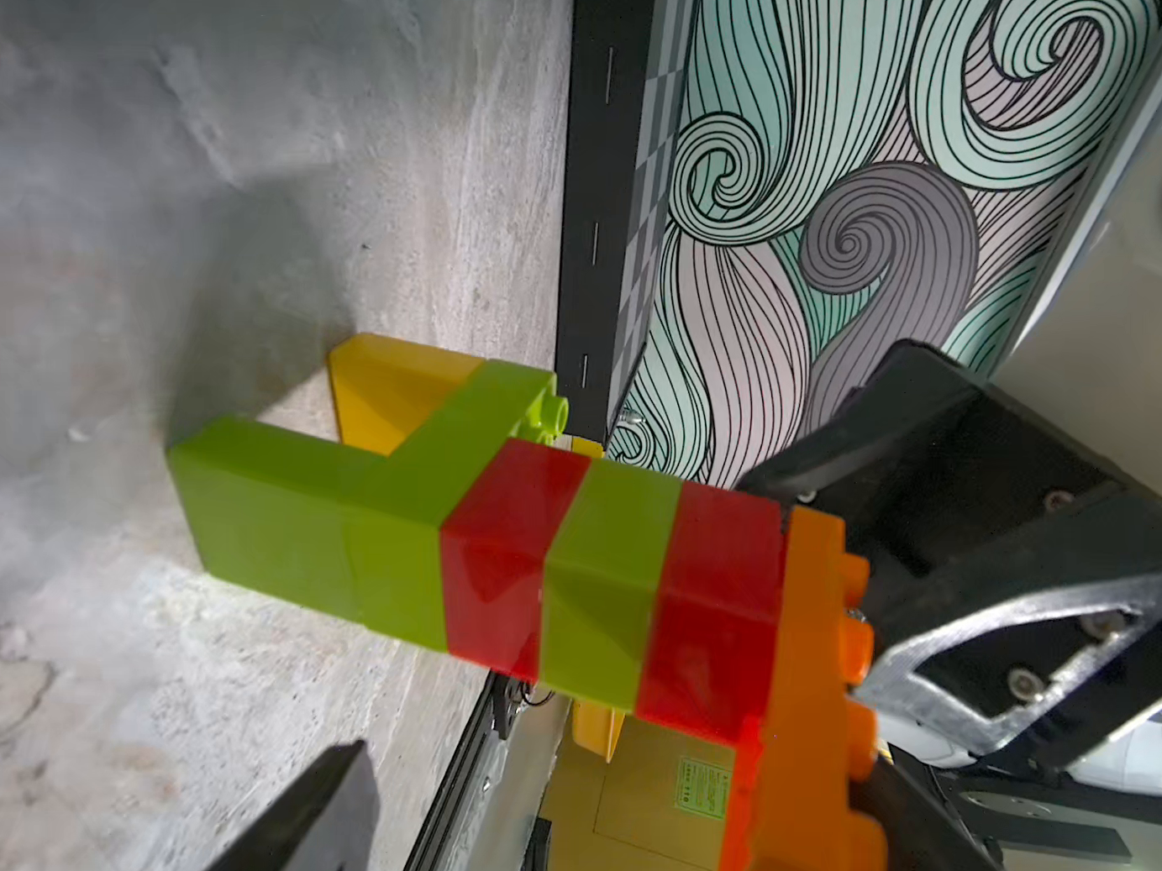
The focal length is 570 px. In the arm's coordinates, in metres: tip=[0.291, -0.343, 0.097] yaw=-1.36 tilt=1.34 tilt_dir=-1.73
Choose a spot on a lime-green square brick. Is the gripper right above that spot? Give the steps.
Lime-green square brick: at (602, 561)
Spot straight below the gripper: (148, 638)
Error right in the picture ≈ 0.022 m
Error up in the picture ≈ 0.025 m
Picture right, in the arm's axes = (cos(yaw), sin(yaw)) = (cos(-1.36), sin(-1.36)) = (0.209, -0.978)
Picture up, in the arm's axes = (-sin(yaw), cos(yaw)) = (0.978, 0.209)
Move = error right · picture right + error up · picture up = 0.022 · (0.209, -0.978) + 0.025 · (0.978, 0.209) = (0.029, -0.016) m
Goal = tip + move = (0.291, -0.343) + (0.029, -0.016) = (0.320, -0.359) m
Distance to move = √(0.029² + (-0.016)²) = 0.033 m
Lined up (within 0.02 m)? 0.033 ≥ 0.02, so no
